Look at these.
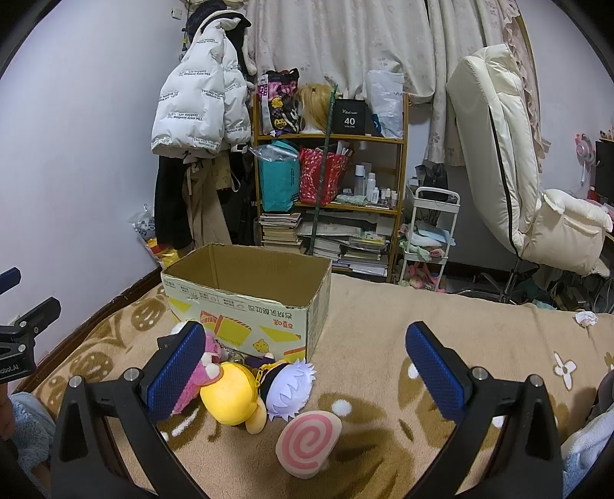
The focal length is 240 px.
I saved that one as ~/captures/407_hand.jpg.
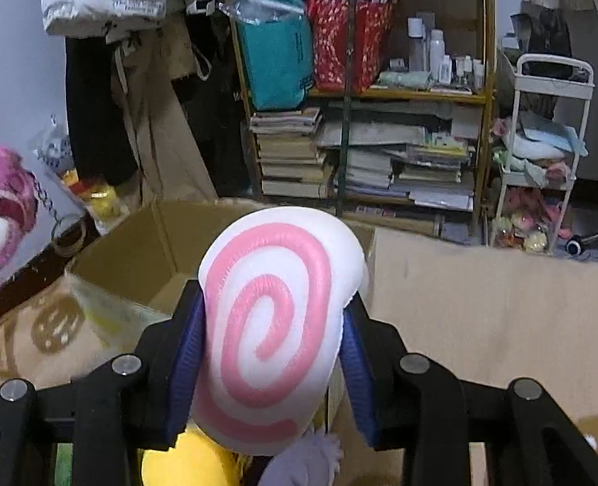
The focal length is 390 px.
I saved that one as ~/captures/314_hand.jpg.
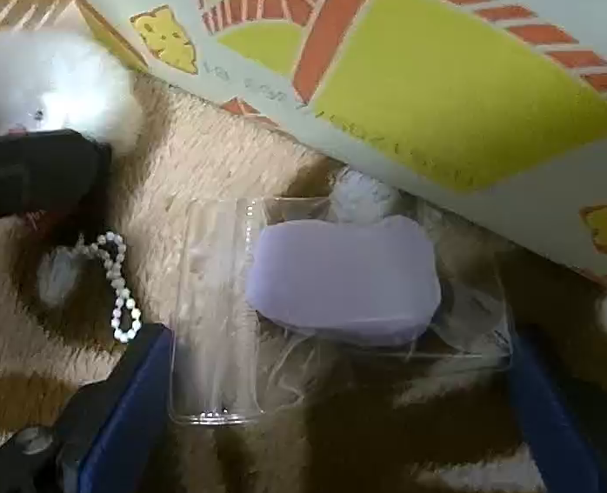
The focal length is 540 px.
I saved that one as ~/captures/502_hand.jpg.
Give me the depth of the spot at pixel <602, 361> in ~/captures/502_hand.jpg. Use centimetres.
roughly 10.5 cm
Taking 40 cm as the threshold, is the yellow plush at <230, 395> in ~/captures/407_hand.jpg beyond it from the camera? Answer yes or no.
no
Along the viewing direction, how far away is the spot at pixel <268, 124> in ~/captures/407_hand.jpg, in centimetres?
roughly 95.8 cm
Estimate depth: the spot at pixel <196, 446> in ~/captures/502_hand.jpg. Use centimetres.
roughly 11.7 cm
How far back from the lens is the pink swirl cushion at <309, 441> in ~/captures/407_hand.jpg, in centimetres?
roughly 17.9 cm
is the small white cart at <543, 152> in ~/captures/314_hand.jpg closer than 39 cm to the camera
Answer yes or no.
no
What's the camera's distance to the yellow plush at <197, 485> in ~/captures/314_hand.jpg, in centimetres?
roughly 22.5 cm
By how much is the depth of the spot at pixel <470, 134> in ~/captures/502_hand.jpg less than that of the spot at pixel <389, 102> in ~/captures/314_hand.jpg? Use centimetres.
90.6 cm
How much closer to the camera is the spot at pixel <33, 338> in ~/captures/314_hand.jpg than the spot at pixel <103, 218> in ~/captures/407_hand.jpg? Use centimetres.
42.9 cm
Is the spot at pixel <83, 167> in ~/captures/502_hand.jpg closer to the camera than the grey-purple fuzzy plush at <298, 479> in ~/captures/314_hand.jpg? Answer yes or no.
yes
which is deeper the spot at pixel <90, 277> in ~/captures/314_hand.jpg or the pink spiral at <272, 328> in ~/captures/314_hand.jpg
the spot at pixel <90, 277> in ~/captures/314_hand.jpg
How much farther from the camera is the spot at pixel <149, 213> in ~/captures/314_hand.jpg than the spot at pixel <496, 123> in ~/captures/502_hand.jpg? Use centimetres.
31.3 cm
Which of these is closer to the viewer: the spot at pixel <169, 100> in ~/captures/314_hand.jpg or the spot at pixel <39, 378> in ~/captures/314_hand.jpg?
the spot at pixel <39, 378> in ~/captures/314_hand.jpg
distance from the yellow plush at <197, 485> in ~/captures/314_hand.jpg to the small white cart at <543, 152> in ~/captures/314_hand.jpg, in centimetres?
roughly 90.8 cm
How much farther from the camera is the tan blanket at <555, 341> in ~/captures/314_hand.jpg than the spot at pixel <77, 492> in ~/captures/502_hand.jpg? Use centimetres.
25.7 cm
